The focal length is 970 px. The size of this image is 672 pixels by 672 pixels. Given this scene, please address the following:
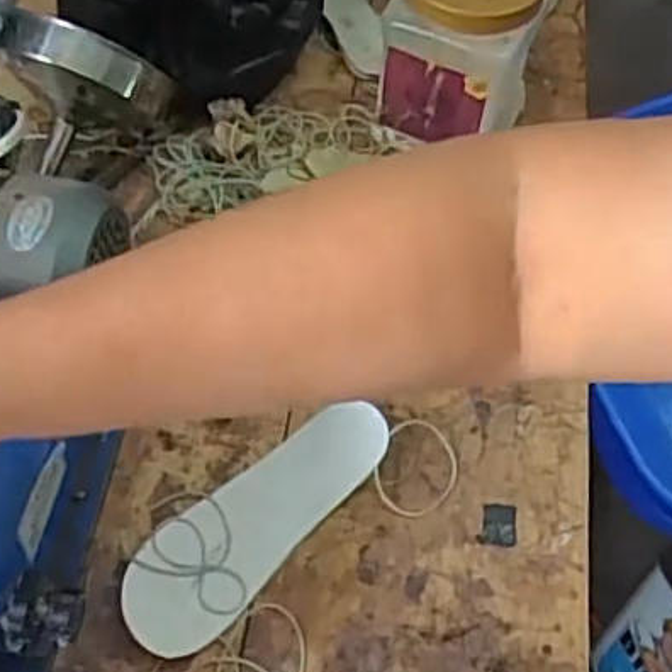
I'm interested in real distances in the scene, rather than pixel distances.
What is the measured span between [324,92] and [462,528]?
47.9 centimetres

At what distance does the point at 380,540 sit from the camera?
694 millimetres

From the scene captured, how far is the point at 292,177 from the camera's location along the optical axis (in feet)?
2.841

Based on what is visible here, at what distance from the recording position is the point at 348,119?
925 mm

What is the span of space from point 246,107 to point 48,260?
36.2 cm

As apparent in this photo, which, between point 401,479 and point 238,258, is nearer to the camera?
point 238,258

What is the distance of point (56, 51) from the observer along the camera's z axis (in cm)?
77.2

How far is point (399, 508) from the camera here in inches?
27.96

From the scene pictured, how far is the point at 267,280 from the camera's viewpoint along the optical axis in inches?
12.37

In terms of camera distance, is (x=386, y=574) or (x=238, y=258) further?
(x=386, y=574)

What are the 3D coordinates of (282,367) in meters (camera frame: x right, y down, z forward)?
(-0.018, 0.011, 0.327)

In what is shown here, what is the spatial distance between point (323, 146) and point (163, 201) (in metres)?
0.154

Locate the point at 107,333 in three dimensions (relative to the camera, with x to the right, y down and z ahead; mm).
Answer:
(-74, -1, 314)

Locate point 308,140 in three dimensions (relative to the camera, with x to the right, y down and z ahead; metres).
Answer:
(-0.026, -0.183, 0.905)

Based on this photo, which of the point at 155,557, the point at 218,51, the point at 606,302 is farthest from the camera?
the point at 218,51

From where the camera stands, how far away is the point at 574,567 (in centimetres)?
68.4

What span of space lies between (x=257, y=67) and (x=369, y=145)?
129 mm

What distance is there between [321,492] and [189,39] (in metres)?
0.452

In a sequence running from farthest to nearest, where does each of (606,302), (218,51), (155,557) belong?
(218,51)
(155,557)
(606,302)

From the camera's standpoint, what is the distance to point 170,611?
0.650 metres

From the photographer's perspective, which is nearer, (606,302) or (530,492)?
(606,302)

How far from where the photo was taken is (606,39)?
4.907 feet

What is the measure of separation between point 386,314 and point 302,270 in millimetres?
32
